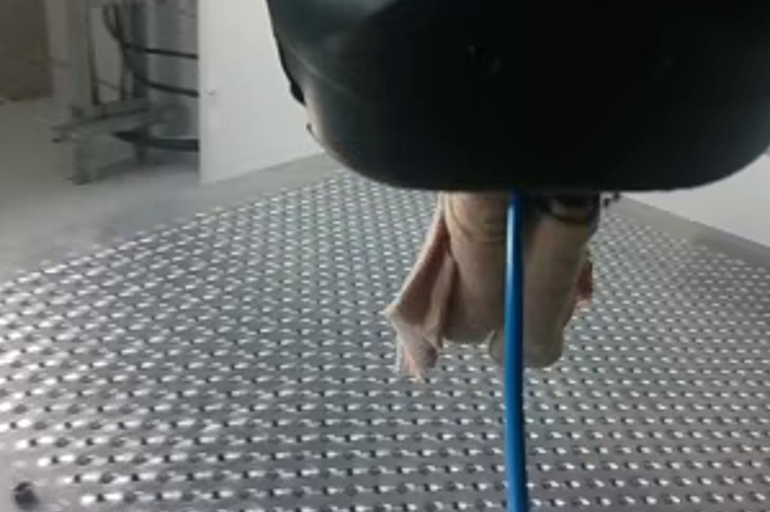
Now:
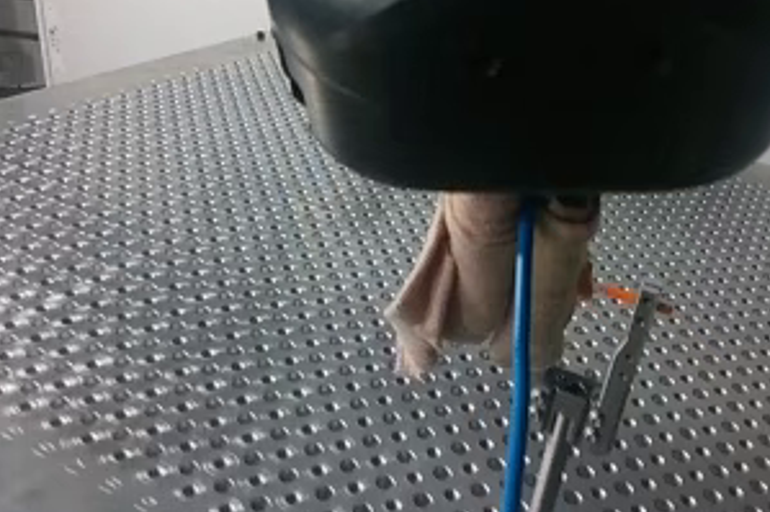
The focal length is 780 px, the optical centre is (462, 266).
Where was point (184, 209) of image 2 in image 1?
[335, 331]
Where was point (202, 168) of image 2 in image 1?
[354, 283]
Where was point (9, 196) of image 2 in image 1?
[174, 304]
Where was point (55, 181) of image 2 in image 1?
[217, 290]
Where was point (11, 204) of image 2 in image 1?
[176, 314]
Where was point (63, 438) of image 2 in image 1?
out of view
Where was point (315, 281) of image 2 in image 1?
[462, 429]
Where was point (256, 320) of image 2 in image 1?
[402, 473]
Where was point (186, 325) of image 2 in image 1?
[334, 473]
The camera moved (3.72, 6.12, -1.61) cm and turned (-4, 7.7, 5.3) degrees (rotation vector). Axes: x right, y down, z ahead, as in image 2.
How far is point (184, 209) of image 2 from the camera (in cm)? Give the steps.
In image 1: (335, 331)
Lens distortion: small
Corrected for the turn = (335, 331) rotated by (4, -7.7, -5.3) degrees = (229, 294)
Shift in y = 294 − 209 = 85 px
Pixels from centre = 294 − 266 = 28 px
Depth = (focal length × move down − pixels from centre × move ahead) ÷ shift = (780 × 6.12 − 28 × (-1.61)) ÷ 85 = (4773.6 − (-45.08)) ÷ 85 = 4818.68 ÷ 85 = 56.7 cm
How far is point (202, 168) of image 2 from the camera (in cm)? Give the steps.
In image 1: (354, 283)
Lens distortion: small
Corrected for the turn = (354, 283) rotated by (4, -7.7, -5.3) degrees = (244, 243)
Shift in y = 243 − 168 = 75 px
Pixels from centre = 243 − 266 = -23 px
Depth = (focal length × move down − pixels from centre × move ahead) ÷ shift = (780 × 6.12 − (-23) × (-1.61)) ÷ 75 = (4773.6 − 37.03) ÷ 75 = 4736.57 ÷ 75 = 63.2 cm
